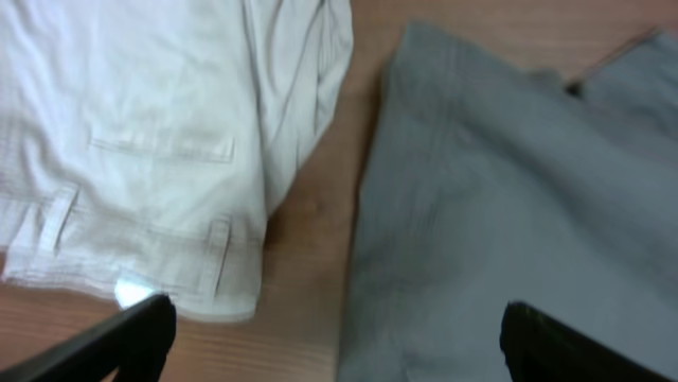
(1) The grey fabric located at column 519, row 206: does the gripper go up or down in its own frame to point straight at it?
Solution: Down.
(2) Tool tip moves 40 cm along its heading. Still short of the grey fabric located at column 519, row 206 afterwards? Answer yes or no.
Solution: No.
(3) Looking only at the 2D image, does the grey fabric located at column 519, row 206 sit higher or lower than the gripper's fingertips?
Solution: Higher.
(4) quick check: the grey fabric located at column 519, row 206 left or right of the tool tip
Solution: Right.
